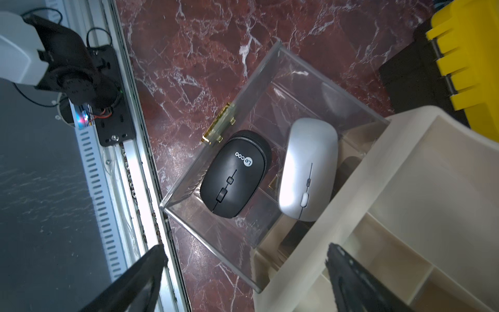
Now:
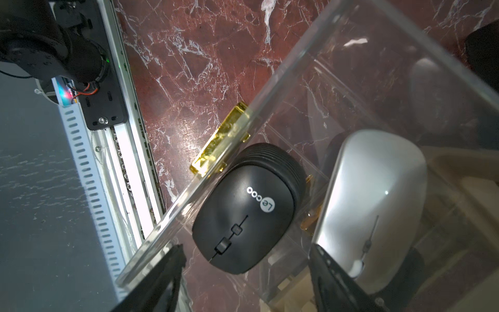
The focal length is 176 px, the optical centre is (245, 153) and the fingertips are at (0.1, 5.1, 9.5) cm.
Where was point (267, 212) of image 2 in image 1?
[248, 166]
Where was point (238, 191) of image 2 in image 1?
[230, 155]
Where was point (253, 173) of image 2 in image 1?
[238, 143]
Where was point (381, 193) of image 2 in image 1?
[313, 149]
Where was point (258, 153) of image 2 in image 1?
[240, 133]
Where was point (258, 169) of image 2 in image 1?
[241, 141]
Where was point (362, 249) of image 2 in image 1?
[306, 185]
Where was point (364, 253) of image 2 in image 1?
[307, 187]
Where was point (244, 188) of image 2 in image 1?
[233, 153]
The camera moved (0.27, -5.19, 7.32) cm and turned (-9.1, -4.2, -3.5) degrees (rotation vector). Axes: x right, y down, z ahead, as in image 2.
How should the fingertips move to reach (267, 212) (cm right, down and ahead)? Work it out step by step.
Match in image 1: (248, 166)
Lens distortion: small
Without the rotation = (248, 166) rotated by (9.1, 4.2, 3.5) degrees = (261, 139)
Shift in y = 139 - 212 = -73 px
Pixels from centre = 139 - 153 = -14 px
Depth = (focal length × move down - pixels from centre × move ahead) / shift = (176 × (-5.19) - (-14) × 7.32) / (-73) = (-913.44 - (-102.48)) / (-73) = -810.96 / (-73) = 11.1 cm
Right of the camera ≈ 1.4 cm
Down from the camera ≈ 3.4 cm
From the fingertips = (right, down, depth) - fingertips = (1.4, 3.4, 11.1) - (0.1, 5.1, 9.5) = (1.3, -1.7, 1.6) cm
Would the fingertips close on that exact spot? no
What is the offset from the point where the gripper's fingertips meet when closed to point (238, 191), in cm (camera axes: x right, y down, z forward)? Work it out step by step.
Match in image 1: (230, 155)
Lens distortion: small
Without the rotation = (230, 155) rotated by (9.1, 4.2, 3.5) degrees = (244, 126)
Shift in y = 126 - 191 = -65 px
Pixels from centre = 126 - 153 = -27 px
Depth = (focal length × move down - pixels from centre × move ahead) / shift = (176 × (-5.19) - (-27) × 7.32) / (-65) = (-913.44 - (-197.64)) / (-65) = -715.8 / (-65) = 11.0 cm
Right of the camera ≈ -0.4 cm
Down from the camera ≈ 2.2 cm
From the fingertips = (right, down, depth) - fingertips = (-0.4, 2.2, 11.0) - (0.1, 5.1, 9.5) = (-0.5, -2.9, 1.5) cm
Would the fingertips close on that exact spot? no
